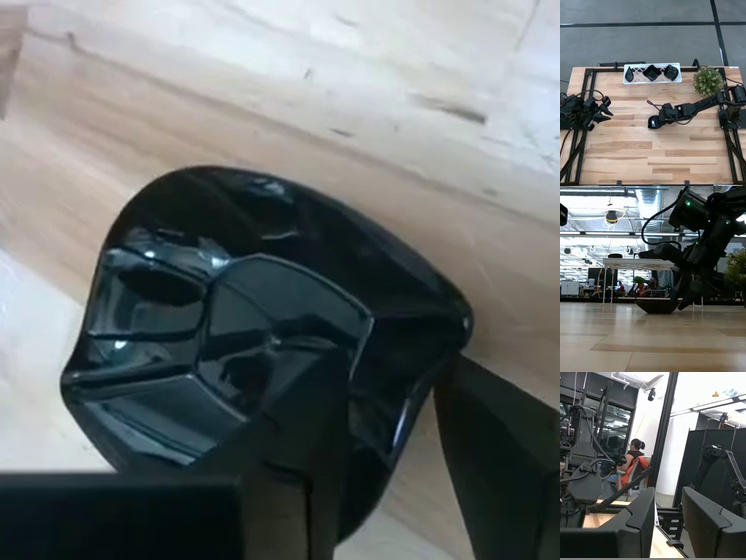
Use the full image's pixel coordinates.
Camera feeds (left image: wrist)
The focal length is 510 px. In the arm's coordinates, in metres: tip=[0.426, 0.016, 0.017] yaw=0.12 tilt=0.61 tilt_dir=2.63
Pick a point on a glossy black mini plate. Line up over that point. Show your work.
Glossy black mini plate: at (261, 336)
Where the gripper would land: (392, 367)
Gap right in the image ≈ -0.025 m
Gap up in the image ≈ 0.006 m
Image right, in the arm's axes = (cos(yaw), sin(yaw)) = (cos(0.12), sin(0.12)) = (0.993, 0.120)
Image up, in the arm's axes = (-sin(yaw), cos(yaw)) = (-0.120, 0.993)
Move = gap right × image right + gap up × image up = -0.025 × (0.993, 0.120) + 0.006 × (-0.120, 0.993) = (-0.026, 0.003) m
Goal = tip + move = (0.426, 0.016) + (-0.026, 0.003) = (0.400, 0.019) m
Length of the move = √((-0.026)² + 0.003²) = 0.026 m
Lined up before the move (within 0.02 m)? 0.026 ≥ 0.02, so no
